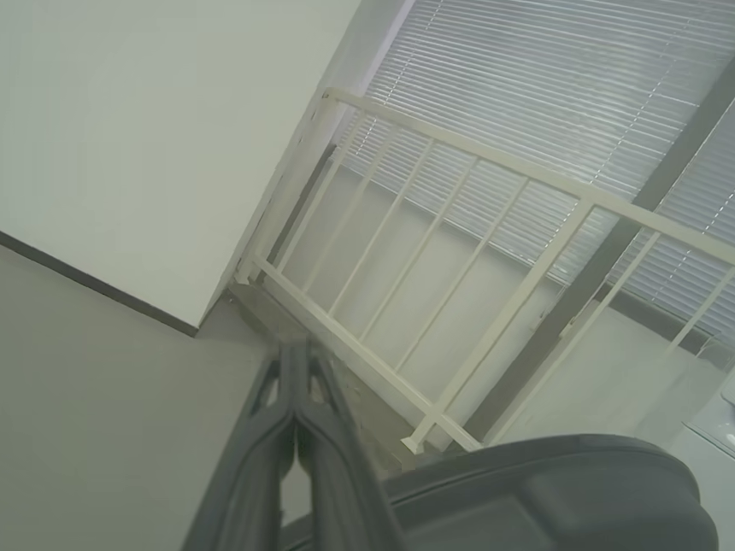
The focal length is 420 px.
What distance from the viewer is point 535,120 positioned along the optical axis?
1.242 meters

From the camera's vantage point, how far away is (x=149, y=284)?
1.193 meters

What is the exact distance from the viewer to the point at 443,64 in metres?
1.348

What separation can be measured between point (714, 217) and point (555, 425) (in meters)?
0.622

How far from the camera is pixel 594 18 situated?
1194mm

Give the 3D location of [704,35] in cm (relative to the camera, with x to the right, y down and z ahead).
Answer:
(82.9, -59.3, 109.8)

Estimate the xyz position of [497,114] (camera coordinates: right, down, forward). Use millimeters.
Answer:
(381, -472, 1283)

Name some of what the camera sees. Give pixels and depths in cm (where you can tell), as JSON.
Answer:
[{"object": "cream railing", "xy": [486, 260], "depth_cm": 123.3}, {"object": "pale wall", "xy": [58, 107]}]

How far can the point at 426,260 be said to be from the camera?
1.315m

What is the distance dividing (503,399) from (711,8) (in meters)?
1.100

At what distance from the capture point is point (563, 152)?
1212mm

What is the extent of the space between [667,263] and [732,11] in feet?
2.097

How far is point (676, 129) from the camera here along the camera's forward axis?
3.663 feet

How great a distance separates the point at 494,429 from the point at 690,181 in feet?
2.545

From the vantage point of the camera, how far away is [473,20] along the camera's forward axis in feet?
4.318
